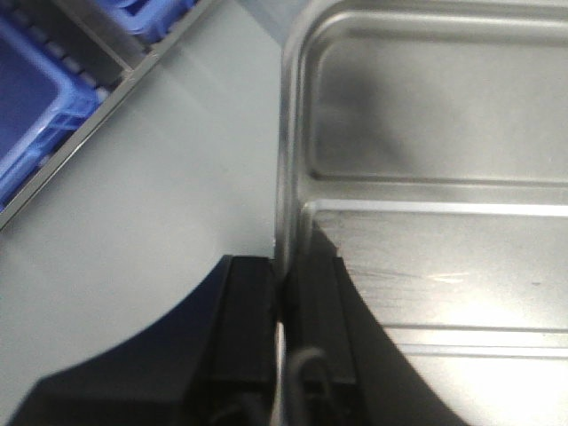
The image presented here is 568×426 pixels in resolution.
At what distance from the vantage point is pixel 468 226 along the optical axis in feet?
0.431

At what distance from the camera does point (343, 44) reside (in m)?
0.109

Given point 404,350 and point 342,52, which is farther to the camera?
point 404,350

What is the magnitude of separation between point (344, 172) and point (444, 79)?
0.115 ft

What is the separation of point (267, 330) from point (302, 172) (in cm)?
5.0

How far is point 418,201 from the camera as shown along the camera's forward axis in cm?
12.9

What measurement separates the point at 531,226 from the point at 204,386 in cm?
11.1

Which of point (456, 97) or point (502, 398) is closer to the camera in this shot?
point (456, 97)

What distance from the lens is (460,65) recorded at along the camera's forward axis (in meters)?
0.113

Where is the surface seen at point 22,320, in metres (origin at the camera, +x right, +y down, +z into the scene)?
(-0.529, 0.268, 0.929)

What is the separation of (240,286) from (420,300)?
69 mm

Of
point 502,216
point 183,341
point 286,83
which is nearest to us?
point 183,341

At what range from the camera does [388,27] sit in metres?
0.107

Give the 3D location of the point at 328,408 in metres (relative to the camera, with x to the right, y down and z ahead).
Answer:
(0.008, 0.031, 0.064)

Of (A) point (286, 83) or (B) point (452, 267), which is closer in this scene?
(A) point (286, 83)

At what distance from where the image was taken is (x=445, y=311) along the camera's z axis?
138 millimetres

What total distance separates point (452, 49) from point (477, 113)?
0.019m

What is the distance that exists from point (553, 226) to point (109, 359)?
4.99 inches

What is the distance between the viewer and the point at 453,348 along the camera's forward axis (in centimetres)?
14.0

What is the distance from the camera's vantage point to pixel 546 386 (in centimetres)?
14.3

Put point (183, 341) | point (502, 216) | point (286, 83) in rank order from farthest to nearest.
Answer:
point (502, 216) > point (286, 83) > point (183, 341)

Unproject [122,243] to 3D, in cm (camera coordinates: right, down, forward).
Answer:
(-32.3, 10.7, 93.4)

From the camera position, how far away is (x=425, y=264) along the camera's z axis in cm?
13.4
